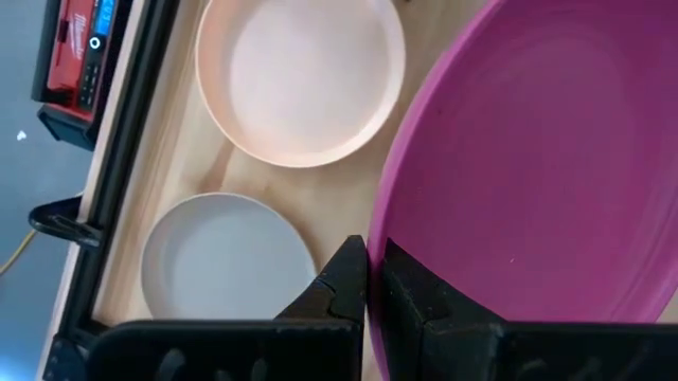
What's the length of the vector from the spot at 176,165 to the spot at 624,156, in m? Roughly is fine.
0.35 m

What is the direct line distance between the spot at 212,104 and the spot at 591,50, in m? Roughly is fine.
0.29 m

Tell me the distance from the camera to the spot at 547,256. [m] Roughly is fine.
0.15 m

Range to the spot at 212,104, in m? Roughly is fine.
0.32 m

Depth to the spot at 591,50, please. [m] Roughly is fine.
0.13 m

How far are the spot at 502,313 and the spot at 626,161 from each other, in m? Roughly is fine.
0.09 m

